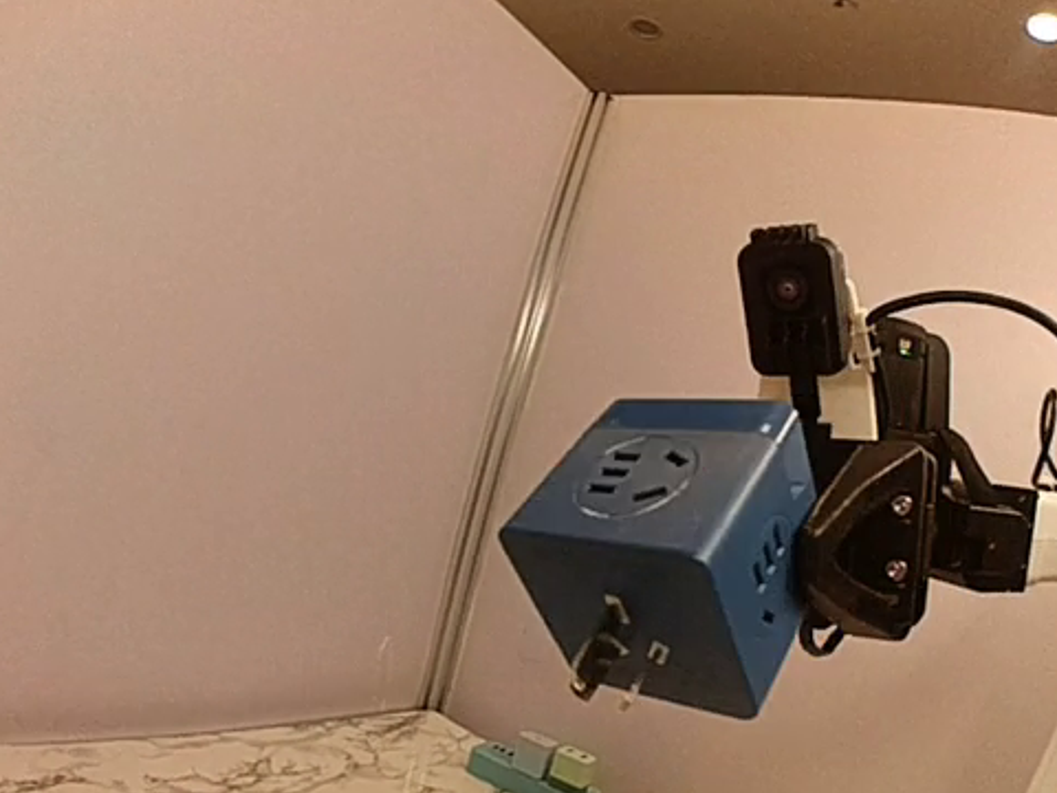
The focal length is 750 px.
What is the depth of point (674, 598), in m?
0.16
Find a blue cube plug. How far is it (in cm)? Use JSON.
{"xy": [648, 549], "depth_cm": 15.8}
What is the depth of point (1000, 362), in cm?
72.5
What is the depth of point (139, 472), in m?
0.61
